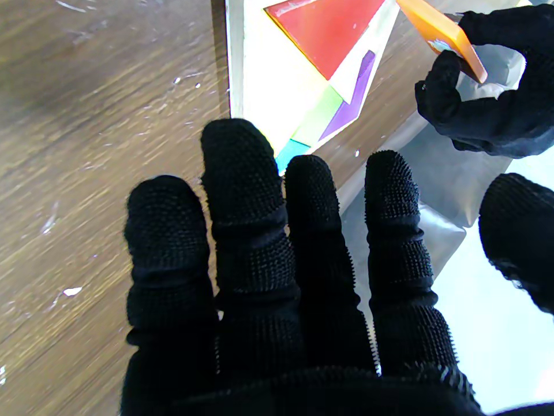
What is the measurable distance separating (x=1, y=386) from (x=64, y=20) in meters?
0.212

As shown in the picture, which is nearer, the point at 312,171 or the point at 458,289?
the point at 312,171

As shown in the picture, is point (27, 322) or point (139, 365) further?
point (27, 322)

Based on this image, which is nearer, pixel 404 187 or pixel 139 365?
pixel 139 365

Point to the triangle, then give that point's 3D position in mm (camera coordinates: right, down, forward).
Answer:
(440, 32), at (103, -111, 186)

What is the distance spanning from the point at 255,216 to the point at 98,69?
91 millimetres

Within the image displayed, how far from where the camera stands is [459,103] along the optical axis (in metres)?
0.191

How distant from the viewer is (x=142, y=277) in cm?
8.3

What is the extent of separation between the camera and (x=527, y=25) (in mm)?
168

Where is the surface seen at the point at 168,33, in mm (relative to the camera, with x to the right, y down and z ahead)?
(-43, -70, 131)

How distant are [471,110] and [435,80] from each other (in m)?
0.032

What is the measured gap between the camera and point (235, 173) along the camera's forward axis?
0.242 ft

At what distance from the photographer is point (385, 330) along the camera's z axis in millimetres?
102

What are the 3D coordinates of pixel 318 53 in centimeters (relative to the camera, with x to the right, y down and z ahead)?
(2.7, -9.8, 19.8)

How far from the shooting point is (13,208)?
13.4 centimetres

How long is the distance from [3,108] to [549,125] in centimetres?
24.9

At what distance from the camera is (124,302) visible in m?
0.247

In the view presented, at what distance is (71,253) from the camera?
0.174m
